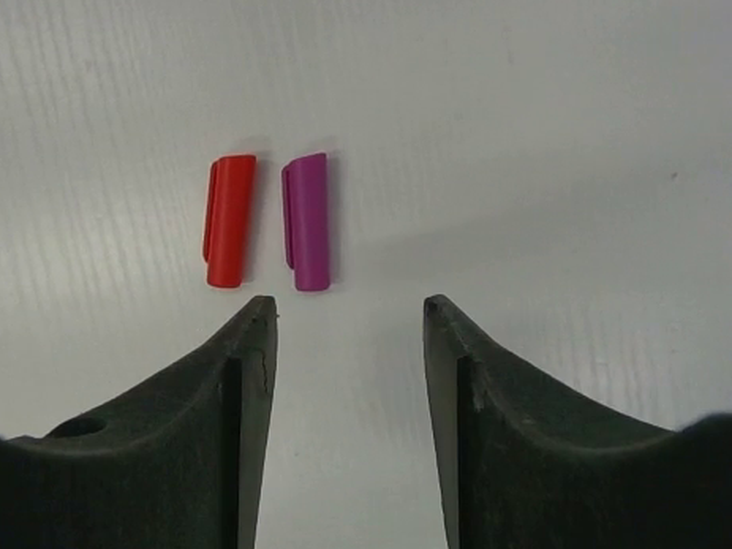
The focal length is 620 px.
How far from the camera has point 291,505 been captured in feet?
0.69

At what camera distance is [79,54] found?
0.627ft

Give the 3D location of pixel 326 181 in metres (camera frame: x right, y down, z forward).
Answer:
(-0.012, -0.028, 0.187)

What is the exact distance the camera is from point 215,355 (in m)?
0.10

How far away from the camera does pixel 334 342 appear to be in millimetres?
201

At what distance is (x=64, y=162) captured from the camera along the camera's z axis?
0.646 ft

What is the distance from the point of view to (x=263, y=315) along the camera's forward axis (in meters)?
0.13

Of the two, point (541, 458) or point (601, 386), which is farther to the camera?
point (601, 386)

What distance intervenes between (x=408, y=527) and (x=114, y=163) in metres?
0.15

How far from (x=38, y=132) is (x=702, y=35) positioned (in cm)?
20.7

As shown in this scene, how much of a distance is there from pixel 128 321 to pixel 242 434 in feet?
0.39

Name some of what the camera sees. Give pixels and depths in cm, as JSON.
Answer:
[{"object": "red cap", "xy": [230, 220], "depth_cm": 18.8}, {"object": "purple cap", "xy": [307, 220], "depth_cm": 18.6}]

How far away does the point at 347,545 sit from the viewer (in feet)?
0.69

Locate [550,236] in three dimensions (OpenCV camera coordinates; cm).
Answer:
(5.7, -1.2, 19.1)

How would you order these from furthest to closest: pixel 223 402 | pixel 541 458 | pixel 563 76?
pixel 563 76 > pixel 223 402 > pixel 541 458

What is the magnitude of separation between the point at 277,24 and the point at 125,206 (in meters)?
0.07

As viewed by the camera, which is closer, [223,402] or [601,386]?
[223,402]

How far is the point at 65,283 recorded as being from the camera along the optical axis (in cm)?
20.4
